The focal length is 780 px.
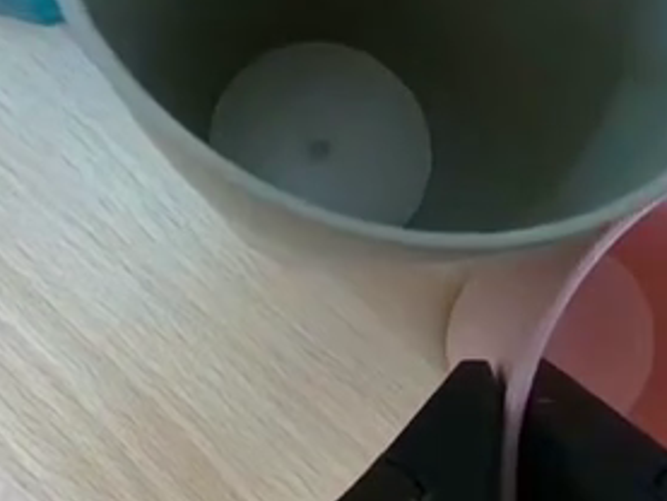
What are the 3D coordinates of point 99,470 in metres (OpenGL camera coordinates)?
(-0.054, -0.051, -0.186)

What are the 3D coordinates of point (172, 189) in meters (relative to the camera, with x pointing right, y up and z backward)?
(-0.038, 0.015, -0.193)

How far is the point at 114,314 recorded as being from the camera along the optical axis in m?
0.189

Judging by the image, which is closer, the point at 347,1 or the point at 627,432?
the point at 627,432

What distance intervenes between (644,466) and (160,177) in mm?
148

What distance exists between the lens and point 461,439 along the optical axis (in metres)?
0.076

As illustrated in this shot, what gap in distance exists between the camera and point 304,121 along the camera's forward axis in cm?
19.6

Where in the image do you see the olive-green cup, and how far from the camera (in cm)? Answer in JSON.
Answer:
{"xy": [427, 37], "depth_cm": 17.0}

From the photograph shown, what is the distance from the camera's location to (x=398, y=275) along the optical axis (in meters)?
0.198

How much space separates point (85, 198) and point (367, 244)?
5.32 inches

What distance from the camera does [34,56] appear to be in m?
0.192

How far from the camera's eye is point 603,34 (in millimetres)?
110

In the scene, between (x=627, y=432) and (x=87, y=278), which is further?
(x=87, y=278)

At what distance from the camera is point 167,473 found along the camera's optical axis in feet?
0.615

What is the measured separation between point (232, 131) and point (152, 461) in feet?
0.266

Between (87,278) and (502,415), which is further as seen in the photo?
(87,278)

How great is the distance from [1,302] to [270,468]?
74mm

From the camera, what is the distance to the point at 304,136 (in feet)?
0.641
